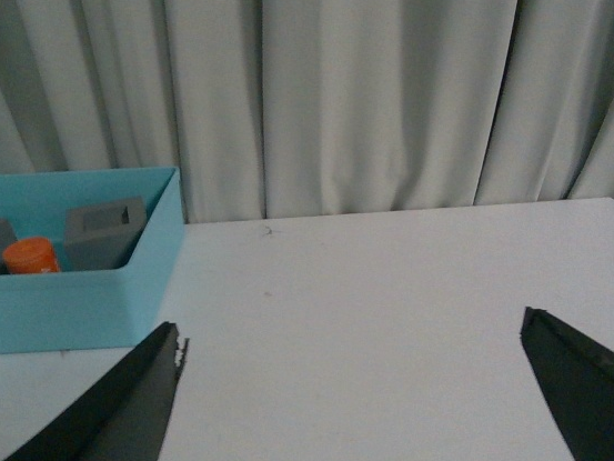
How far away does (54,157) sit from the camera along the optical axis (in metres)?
0.60

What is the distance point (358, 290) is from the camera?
1.757ft

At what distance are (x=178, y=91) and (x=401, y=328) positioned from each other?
15.26 inches

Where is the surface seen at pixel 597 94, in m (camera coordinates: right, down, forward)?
(0.421, -0.196, 0.642)

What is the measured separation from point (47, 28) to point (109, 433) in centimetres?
56.4

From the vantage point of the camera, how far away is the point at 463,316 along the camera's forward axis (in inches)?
19.47

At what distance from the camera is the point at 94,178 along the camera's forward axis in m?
0.59

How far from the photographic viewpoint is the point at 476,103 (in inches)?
23.68

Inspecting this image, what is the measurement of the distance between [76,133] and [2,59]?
0.12 metres

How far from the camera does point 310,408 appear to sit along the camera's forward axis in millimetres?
397

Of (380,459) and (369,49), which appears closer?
(380,459)

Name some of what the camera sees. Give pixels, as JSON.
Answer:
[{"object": "box", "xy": [53, 310]}]

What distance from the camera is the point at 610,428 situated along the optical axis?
0.254 ft

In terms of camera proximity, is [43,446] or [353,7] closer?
[43,446]

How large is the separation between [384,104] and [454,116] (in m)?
0.10

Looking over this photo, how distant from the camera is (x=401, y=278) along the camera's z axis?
0.55m

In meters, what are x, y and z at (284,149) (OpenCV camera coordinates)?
(-0.031, -0.113, 0.613)
